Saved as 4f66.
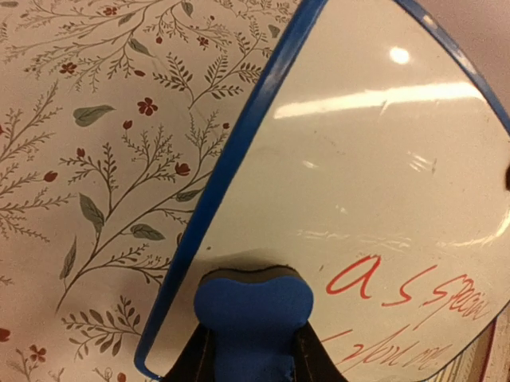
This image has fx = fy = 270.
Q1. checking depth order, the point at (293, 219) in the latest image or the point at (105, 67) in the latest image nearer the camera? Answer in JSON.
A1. {"estimate": "point at (293, 219) in the latest image"}

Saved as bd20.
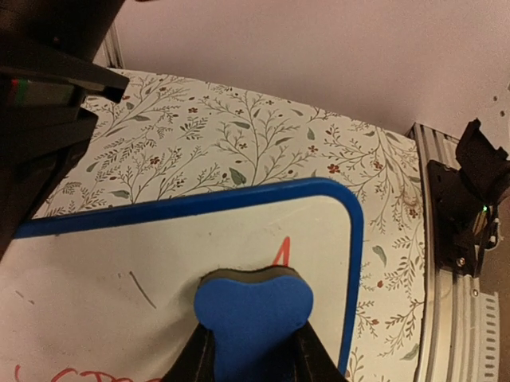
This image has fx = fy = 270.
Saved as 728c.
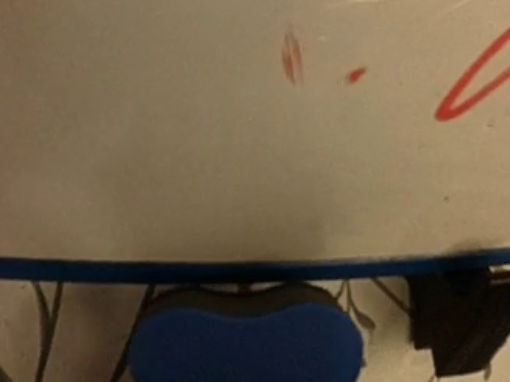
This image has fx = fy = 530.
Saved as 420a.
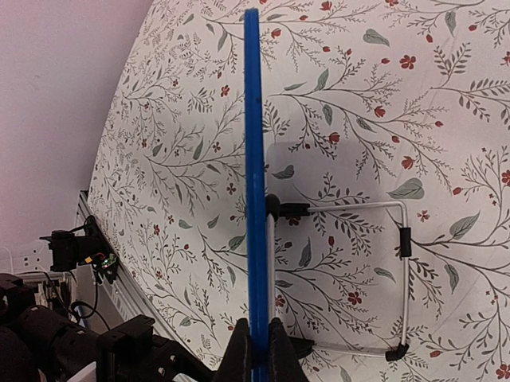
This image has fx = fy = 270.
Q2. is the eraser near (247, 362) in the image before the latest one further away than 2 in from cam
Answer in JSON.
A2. {"estimate": true}

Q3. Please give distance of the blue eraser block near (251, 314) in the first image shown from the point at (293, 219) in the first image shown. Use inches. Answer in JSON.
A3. {"estimate_in": 1.3}

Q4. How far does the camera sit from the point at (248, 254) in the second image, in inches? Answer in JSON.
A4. {"estimate_in": 3.6}

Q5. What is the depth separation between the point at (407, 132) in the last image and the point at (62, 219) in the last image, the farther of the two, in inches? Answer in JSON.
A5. {"estimate_in": 18.3}

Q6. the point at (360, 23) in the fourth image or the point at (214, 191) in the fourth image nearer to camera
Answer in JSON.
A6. {"estimate": "point at (360, 23) in the fourth image"}

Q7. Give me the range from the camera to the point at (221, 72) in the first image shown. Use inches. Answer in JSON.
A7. {"estimate_in": 9.7}

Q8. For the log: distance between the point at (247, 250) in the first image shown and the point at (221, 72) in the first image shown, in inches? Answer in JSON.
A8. {"estimate_in": 8.2}

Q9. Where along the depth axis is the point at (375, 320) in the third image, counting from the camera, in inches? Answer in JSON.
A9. {"estimate_in": 5.0}

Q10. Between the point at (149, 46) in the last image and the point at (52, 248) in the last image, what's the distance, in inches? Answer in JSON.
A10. {"estimate_in": 18.7}

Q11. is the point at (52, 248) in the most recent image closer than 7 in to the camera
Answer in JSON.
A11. {"estimate": false}

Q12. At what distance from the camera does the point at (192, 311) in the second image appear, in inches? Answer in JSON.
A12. {"estimate_in": 3.7}

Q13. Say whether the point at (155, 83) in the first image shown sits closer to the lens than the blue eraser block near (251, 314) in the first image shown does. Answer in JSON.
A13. {"estimate": false}

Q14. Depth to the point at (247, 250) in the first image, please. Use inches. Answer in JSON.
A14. {"estimate_in": 3.6}

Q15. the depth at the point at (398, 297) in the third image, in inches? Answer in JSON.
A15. {"estimate_in": 5.1}

